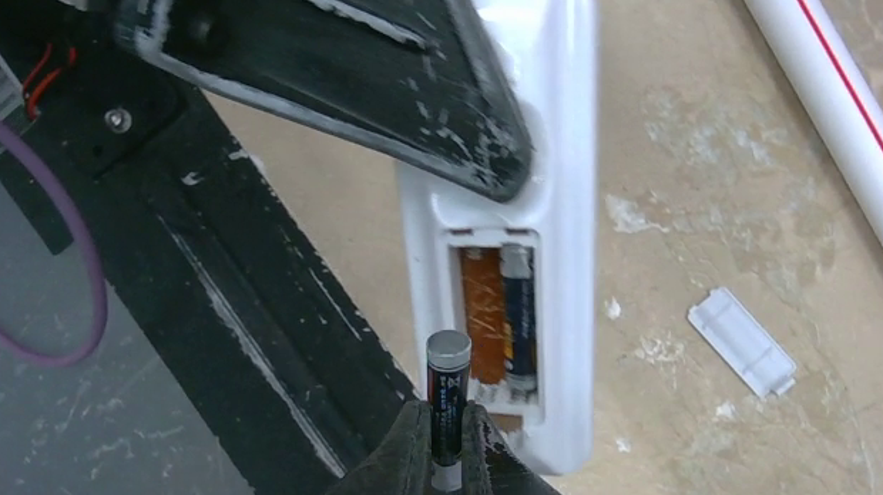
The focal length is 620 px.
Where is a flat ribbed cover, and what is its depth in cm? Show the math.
Location: (741, 342)
Edge pixels: (703, 300), (786, 390)
Span in the image = √((786 − 703)² + (390 − 300)²) = 122 px
True span ≈ 6.0 cm
Depth = focal length × true span ÷ span in the image = 620 × 6.0 ÷ 122 = 30.5 cm
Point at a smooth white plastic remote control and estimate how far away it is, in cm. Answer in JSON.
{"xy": [561, 216], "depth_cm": 14.2}
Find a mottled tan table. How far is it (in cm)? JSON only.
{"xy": [725, 160], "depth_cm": 30.4}
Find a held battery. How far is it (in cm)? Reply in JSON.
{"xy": [446, 389], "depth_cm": 12.9}
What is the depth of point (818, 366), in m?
0.305
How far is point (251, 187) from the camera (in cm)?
33.6
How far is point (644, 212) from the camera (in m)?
0.310
